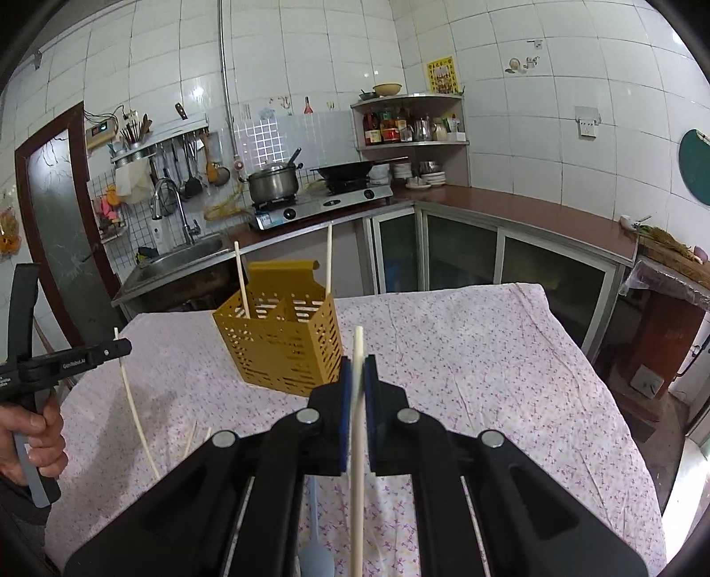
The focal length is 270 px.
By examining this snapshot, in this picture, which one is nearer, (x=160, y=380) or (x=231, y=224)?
(x=160, y=380)

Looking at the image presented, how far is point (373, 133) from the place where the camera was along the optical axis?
1607 millimetres

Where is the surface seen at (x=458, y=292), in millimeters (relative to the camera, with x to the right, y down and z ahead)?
(212, 1, 536)

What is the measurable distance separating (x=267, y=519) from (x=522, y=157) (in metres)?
1.74

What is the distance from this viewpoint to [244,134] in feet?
4.28

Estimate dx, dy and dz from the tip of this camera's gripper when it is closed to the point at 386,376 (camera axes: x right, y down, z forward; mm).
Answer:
(42, 85, 247)

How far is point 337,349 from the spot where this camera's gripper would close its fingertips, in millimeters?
246

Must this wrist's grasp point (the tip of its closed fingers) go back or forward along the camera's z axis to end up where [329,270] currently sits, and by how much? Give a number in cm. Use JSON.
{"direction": "forward", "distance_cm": 21.6}

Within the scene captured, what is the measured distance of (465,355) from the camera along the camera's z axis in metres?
0.38

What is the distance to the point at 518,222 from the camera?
890 millimetres

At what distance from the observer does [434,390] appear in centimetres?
33.7

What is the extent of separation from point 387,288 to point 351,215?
1.617ft

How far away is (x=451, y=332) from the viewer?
1.427 ft

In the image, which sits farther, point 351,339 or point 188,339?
point 188,339

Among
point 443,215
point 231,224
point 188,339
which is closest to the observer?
point 188,339

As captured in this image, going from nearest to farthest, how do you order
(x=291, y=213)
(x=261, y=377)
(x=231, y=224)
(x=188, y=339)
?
1. (x=261, y=377)
2. (x=188, y=339)
3. (x=291, y=213)
4. (x=231, y=224)

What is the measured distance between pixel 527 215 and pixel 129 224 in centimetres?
203.4

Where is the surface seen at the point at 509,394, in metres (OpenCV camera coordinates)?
(0.203, 0.136, 0.301)

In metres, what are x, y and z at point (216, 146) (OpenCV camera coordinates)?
(-0.774, -0.807, 1.215)

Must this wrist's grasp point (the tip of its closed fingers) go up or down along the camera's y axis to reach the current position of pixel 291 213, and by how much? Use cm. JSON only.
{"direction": "up", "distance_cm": 38.1}

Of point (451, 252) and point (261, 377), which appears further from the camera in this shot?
point (451, 252)

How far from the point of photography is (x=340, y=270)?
1.39 meters

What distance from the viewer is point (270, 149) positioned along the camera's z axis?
4.679 feet

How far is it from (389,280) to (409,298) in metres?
0.98

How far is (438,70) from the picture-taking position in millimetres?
1371

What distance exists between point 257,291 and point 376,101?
5.357ft

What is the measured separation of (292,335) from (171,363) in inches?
12.94
